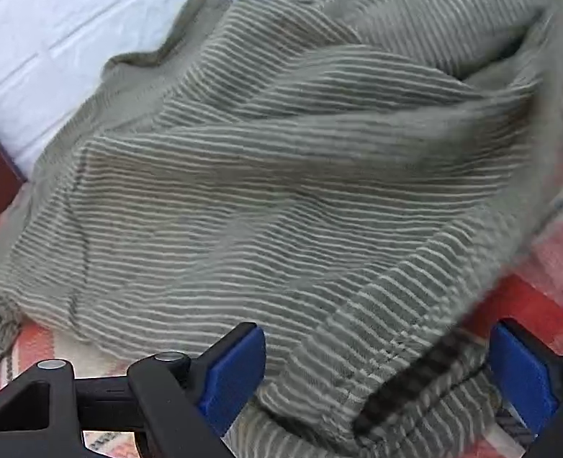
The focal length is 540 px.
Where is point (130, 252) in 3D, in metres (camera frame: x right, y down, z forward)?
(-0.074, 0.012, 0.257)

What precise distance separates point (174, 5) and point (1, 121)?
230 mm

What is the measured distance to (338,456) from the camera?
0.446ft

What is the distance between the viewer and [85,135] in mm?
467

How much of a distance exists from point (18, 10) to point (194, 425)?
55.2 centimetres

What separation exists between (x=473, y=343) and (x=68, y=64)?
1.726 ft

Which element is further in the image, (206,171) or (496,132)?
(206,171)

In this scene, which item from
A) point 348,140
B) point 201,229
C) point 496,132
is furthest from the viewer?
point 201,229

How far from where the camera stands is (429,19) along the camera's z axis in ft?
0.835

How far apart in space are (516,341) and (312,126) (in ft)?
0.455

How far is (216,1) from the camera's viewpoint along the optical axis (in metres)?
0.527

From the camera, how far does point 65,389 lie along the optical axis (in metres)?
0.088

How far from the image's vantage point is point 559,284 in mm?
157

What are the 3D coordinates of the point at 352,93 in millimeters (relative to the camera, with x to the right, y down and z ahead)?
(31, -61, 237)

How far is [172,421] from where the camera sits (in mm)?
79

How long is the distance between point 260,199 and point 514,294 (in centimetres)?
11.7

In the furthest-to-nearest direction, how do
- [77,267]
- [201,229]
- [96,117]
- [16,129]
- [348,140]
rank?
1. [16,129]
2. [96,117]
3. [77,267]
4. [201,229]
5. [348,140]

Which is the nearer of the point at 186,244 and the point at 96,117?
the point at 186,244

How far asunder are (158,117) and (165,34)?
1.075 ft

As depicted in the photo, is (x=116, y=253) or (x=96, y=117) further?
(x=96, y=117)

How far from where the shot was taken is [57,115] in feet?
1.805

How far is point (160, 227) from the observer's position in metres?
0.249

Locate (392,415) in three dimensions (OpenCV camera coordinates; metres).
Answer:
(0.028, 0.051, 0.137)
